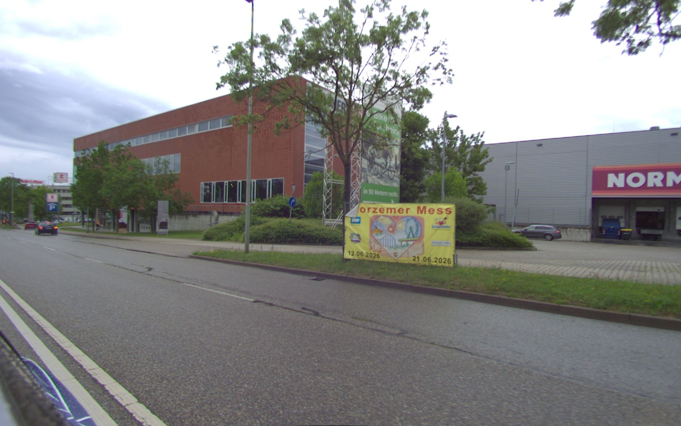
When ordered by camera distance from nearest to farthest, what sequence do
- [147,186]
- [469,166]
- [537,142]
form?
[469,166] < [147,186] < [537,142]

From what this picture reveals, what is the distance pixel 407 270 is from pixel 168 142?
49134 millimetres

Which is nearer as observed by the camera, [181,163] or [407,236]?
[407,236]

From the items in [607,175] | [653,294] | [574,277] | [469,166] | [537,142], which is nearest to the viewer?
[653,294]

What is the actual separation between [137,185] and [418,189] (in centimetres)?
2971

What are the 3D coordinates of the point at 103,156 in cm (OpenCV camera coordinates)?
(-2795, -653, 4260)

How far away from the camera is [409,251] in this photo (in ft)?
34.1

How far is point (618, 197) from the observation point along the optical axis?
4171cm

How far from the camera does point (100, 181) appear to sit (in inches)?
1571

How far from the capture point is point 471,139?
3226 cm

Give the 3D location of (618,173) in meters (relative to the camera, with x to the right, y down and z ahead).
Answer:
(33.40, -4.45, 41.79)

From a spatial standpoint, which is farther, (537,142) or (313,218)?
(537,142)

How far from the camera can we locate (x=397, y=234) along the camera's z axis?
34.7ft

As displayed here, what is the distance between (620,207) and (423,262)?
163ft

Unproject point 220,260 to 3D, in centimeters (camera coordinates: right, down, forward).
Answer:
(-450, 186, 1385)

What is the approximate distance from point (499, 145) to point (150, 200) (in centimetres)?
4503

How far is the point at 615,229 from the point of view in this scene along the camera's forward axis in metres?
43.0

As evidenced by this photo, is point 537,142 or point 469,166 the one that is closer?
point 469,166

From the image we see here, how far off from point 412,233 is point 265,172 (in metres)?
29.4

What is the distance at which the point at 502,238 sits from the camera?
18213 mm

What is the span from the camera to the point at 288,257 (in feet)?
43.5

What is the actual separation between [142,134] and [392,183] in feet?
155

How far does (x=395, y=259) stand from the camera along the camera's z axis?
35.0 ft
